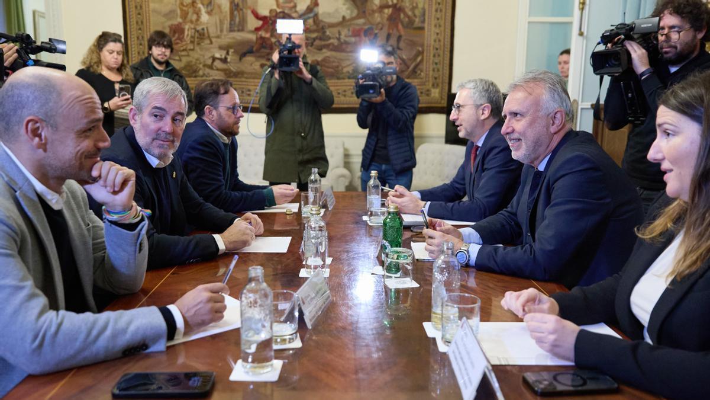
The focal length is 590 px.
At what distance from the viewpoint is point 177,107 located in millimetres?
2451

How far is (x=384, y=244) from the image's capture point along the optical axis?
6.75 ft

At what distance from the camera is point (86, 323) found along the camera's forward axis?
119cm

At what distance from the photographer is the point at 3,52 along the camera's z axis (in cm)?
251

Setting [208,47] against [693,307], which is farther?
[208,47]

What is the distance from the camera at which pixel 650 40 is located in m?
2.92

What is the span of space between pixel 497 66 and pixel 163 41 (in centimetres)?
332

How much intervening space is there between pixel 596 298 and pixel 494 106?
1.88m

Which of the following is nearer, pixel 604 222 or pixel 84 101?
pixel 84 101

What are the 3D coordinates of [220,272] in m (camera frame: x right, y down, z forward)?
(-0.43, 0.23, 1.89)

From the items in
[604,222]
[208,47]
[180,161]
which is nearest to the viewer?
[604,222]

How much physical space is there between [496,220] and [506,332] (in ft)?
3.99

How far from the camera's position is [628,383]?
44.8 inches

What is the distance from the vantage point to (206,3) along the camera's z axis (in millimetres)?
5988

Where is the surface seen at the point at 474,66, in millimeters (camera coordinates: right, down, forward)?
(1232, -1382, 6125)

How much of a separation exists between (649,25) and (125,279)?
258 centimetres

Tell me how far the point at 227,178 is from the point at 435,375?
2.47m

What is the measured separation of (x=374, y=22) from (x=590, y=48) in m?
2.29

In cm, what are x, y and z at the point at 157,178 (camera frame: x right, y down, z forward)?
(-80, -9, 239)

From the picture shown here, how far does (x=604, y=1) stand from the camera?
4.49 meters

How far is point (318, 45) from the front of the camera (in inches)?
240

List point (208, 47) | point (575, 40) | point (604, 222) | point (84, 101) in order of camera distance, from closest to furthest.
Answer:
point (84, 101)
point (604, 222)
point (575, 40)
point (208, 47)

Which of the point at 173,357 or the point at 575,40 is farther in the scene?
the point at 575,40
